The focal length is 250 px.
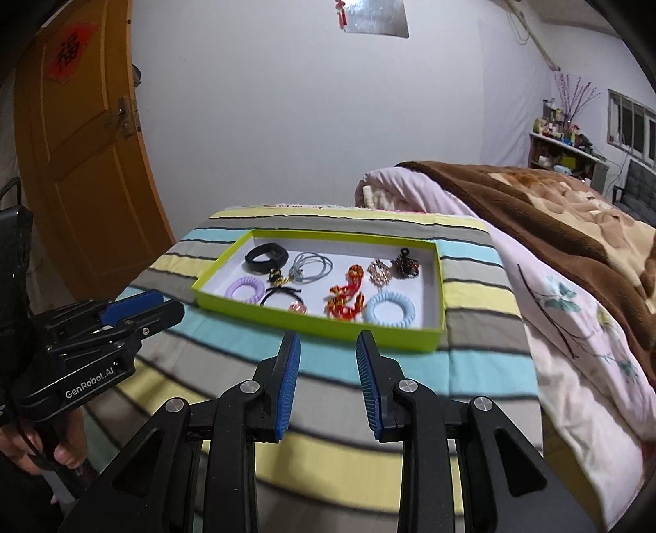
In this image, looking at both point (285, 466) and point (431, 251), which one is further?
point (431, 251)

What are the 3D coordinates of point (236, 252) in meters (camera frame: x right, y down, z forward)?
(-0.132, -0.033, 0.356)

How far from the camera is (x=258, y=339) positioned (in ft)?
0.822

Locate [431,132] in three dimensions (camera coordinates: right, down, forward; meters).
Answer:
(0.652, -0.885, 1.284)

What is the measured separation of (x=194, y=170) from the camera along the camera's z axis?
1136 mm

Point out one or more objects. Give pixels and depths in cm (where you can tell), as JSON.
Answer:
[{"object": "wristband", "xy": [264, 258]}, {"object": "bed", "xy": [410, 369], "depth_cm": 20.6}, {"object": "beaded bracelet", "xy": [405, 264]}, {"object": "tray", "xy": [311, 326], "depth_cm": 23.7}, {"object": "door", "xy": [82, 164]}]

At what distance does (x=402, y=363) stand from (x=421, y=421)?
0.162m

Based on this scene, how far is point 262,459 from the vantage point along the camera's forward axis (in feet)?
0.494

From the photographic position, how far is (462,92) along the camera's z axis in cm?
113.8

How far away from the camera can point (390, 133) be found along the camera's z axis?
49.27 inches

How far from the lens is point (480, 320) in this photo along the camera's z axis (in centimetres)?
23.0

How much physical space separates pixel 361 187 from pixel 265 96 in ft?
2.509

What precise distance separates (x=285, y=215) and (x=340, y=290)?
0.262m

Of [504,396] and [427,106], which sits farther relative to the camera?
[427,106]

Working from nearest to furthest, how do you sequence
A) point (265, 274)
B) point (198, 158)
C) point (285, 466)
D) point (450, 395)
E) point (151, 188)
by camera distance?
point (285, 466)
point (450, 395)
point (265, 274)
point (151, 188)
point (198, 158)

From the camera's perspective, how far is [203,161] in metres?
1.122

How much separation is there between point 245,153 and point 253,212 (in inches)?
33.31

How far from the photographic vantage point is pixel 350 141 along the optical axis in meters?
1.242
